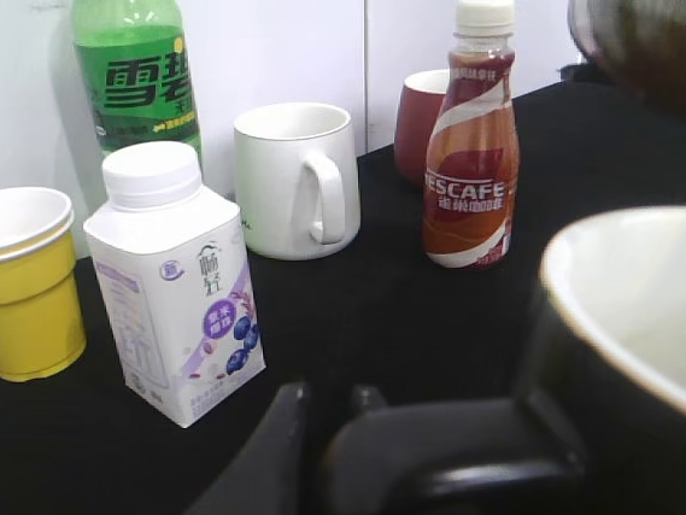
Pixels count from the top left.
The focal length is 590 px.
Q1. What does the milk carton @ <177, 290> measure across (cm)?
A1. 6.8 cm

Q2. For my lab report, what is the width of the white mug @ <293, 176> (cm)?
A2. 8.7 cm

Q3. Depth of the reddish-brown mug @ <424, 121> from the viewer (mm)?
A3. 479 mm

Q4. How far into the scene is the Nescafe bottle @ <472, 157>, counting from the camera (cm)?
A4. 35.6 cm

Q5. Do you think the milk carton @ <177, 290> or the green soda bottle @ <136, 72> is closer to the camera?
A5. The milk carton

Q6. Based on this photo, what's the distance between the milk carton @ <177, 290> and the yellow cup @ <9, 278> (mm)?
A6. 91 mm

